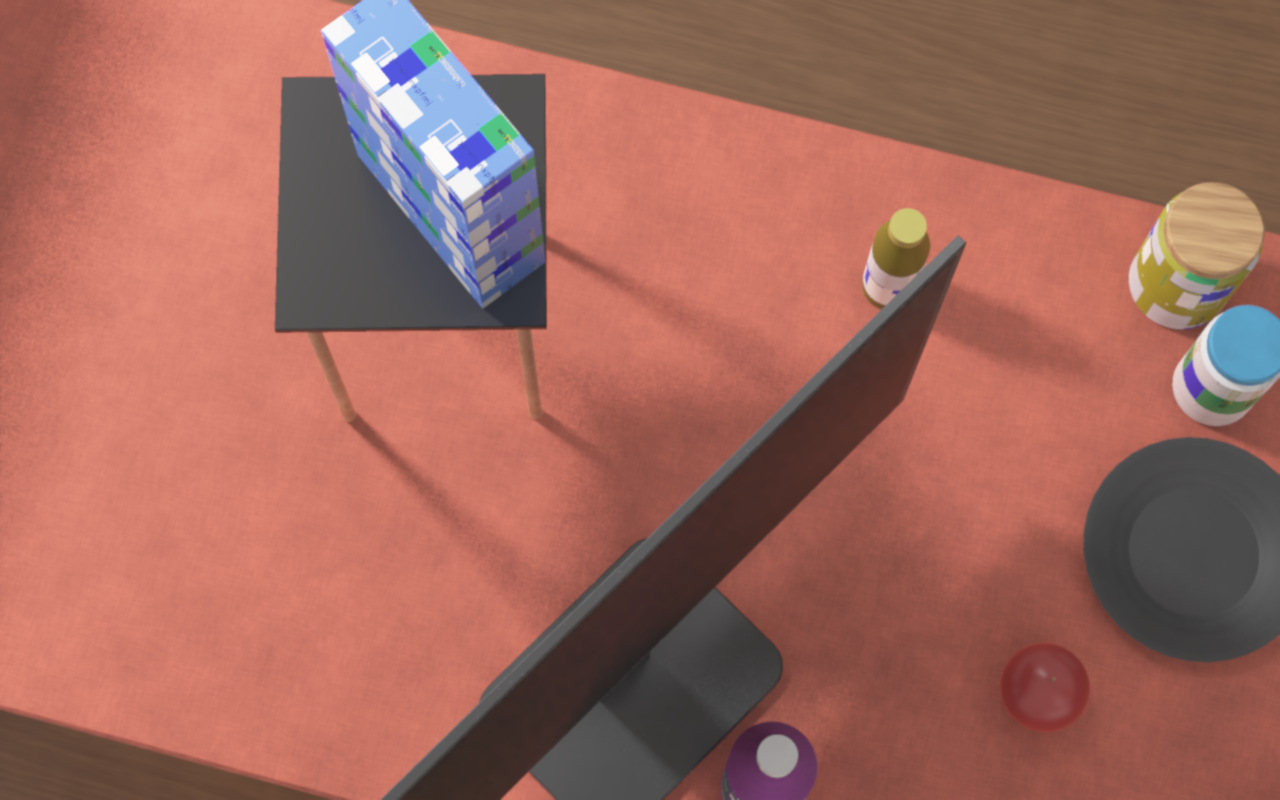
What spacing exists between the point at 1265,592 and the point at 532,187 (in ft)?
2.564

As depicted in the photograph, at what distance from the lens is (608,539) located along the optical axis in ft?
6.657

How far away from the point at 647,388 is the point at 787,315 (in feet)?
0.458

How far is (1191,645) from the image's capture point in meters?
1.991

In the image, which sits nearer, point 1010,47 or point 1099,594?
point 1099,594

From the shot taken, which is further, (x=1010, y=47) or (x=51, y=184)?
(x=1010, y=47)

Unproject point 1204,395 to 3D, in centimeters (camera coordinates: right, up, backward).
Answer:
(47.3, 0.4, -199.5)

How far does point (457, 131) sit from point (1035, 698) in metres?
0.711

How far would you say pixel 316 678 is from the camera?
6.547 feet

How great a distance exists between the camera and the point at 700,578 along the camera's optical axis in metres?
1.782

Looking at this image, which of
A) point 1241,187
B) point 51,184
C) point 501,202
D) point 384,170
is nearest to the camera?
point 501,202

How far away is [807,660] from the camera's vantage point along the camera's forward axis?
2001 millimetres

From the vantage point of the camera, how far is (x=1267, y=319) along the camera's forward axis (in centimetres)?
194.6

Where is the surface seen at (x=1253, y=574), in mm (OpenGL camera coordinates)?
(520, -148, -2019)

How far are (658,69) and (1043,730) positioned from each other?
4.371 ft

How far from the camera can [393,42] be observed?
5.173ft

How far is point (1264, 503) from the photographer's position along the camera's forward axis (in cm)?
202.8
